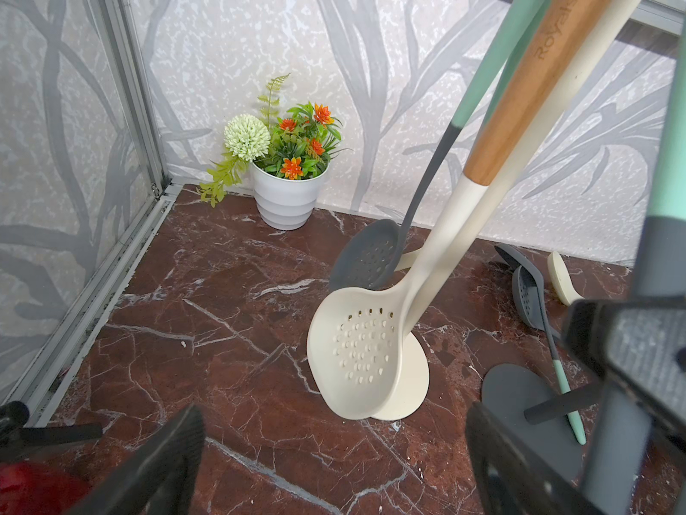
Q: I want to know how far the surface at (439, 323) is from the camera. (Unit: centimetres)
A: ~47.0 cm
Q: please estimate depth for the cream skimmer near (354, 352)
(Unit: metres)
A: ~0.275 m
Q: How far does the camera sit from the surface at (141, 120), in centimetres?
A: ~45.1 cm
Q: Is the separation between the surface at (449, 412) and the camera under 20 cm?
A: no
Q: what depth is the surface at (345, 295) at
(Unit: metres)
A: ~0.280 m
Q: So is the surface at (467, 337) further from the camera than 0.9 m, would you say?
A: no
